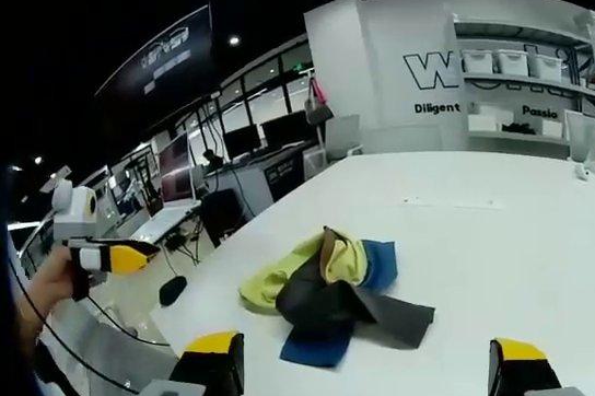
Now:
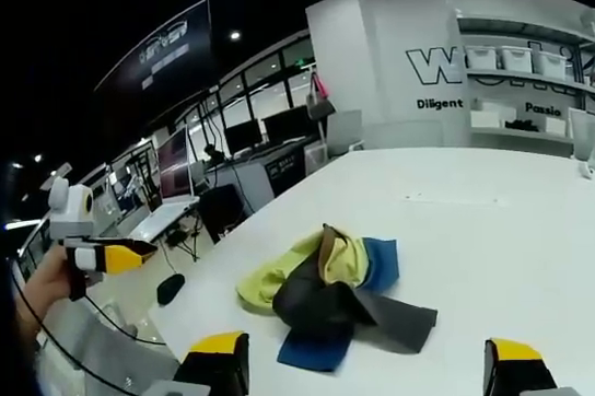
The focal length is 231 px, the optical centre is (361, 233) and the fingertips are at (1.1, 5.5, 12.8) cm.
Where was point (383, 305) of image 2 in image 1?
[383, 303]
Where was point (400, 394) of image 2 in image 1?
[400, 388]
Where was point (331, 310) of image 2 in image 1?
[333, 308]
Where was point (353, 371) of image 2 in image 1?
[354, 367]
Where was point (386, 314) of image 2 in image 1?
[385, 312]
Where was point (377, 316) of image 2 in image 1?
[377, 314]
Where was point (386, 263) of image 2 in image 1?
[385, 263]
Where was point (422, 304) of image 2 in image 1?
[420, 302]
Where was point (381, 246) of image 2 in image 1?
[380, 248]
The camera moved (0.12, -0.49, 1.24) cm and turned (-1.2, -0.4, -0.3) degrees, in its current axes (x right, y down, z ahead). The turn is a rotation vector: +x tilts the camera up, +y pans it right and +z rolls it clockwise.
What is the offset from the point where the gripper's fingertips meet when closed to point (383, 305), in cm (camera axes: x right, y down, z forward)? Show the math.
Match in image 1: (383, 303)
Lens distortion: small
Without the rotation = (383, 303) rotated by (1.2, 0.4, 0.3) degrees = (384, 298)
Disparity in y = 298 - 305 = -7 px, too small to triangulate
Depth ≈ 26.2 cm
Right of the camera ≈ 2.6 cm
Down from the camera ≈ 8.4 cm
From the fingertips = (right, down, depth) - fingertips = (2.6, 8.4, 26.2) - (1.1, 5.5, 12.8) = (1.5, 2.9, 13.4) cm
Would closing now pinch that exact spot? no
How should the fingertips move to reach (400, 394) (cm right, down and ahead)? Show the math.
Match in image 1: (400, 388)
Lens distortion: too large to triangulate
Depth ≈ 20.0 cm
Right of the camera ≈ 4.1 cm
Down from the camera ≈ 17.1 cm
From the fingertips = (right, down, depth) - fingertips = (4.1, 17.1, 20.0) - (1.1, 5.5, 12.8) = (3.0, 11.6, 7.2) cm
Would closing now pinch that exact spot? no
